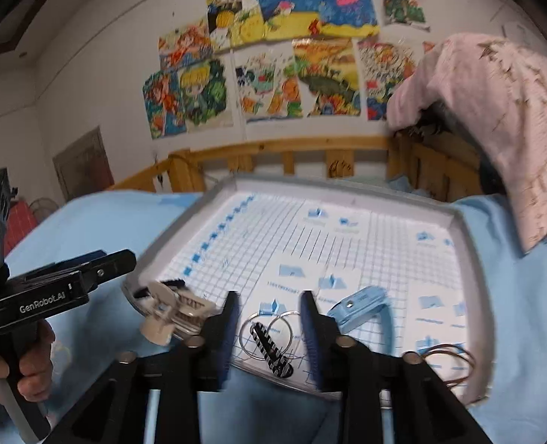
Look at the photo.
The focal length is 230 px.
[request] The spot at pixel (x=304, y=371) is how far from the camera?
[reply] 5.9 inches from the camera.
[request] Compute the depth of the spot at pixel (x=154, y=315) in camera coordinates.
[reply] The depth is 6.4 inches.
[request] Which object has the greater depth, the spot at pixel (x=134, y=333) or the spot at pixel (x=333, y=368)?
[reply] The spot at pixel (x=134, y=333) is further away.
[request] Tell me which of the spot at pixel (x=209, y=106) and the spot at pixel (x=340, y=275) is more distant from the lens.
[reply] That would be the spot at pixel (x=209, y=106).
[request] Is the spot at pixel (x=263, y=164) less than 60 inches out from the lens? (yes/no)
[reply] Yes
